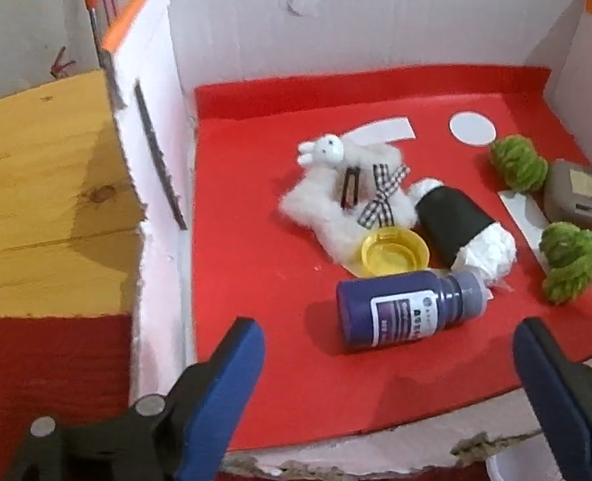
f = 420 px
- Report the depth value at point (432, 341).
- 6.4 inches.
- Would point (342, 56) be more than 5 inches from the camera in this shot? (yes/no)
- Yes.
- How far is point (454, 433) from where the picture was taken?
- 4.6 inches.
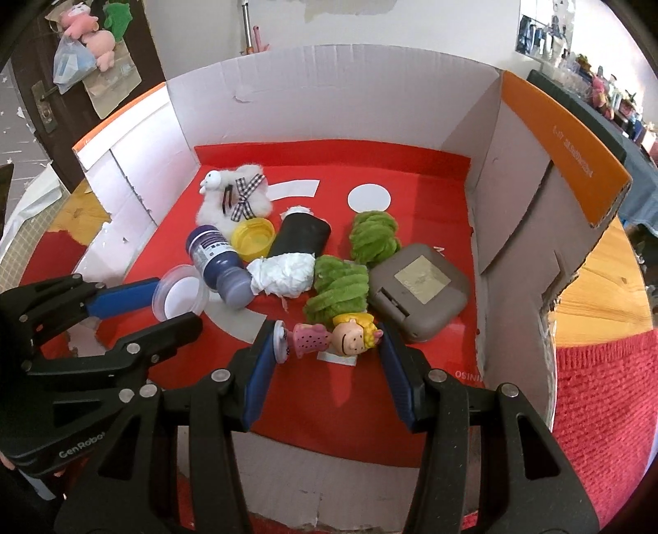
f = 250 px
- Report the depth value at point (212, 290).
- 5.8 inches.
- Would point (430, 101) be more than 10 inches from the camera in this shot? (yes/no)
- No.
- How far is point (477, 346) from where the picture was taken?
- 4.5 inches.
